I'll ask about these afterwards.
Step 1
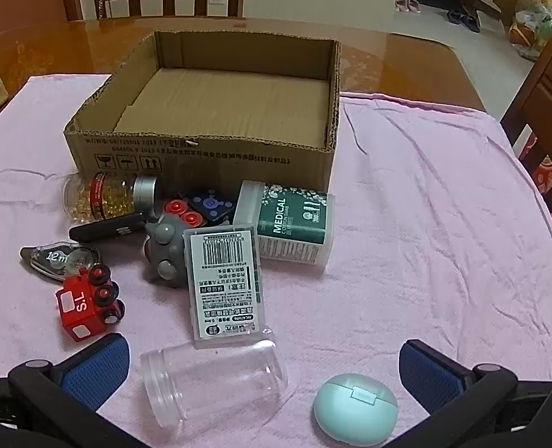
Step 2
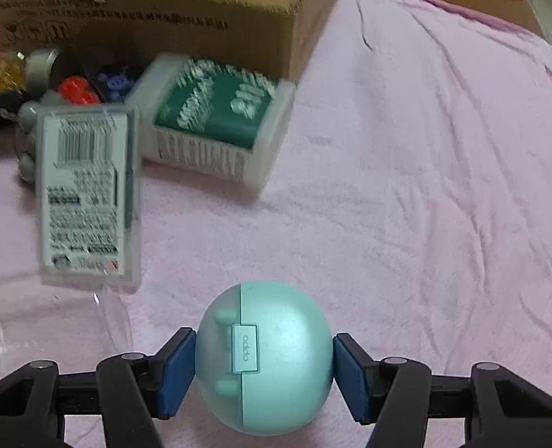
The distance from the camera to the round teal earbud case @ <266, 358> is 0.128 metres.
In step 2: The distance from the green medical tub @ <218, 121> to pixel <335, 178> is 0.076 metres.
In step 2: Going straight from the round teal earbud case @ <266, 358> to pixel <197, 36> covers 0.182 metres.
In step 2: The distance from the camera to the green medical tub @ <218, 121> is 0.203 metres.
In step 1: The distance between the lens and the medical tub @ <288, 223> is 0.336 metres.
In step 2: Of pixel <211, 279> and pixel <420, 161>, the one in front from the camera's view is pixel <211, 279>.
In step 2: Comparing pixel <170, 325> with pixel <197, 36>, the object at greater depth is pixel <197, 36>.
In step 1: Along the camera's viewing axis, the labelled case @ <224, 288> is 0.303 metres out.
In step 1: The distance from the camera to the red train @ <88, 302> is 0.292 metres.
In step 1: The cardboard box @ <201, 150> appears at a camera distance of 0.353 metres.
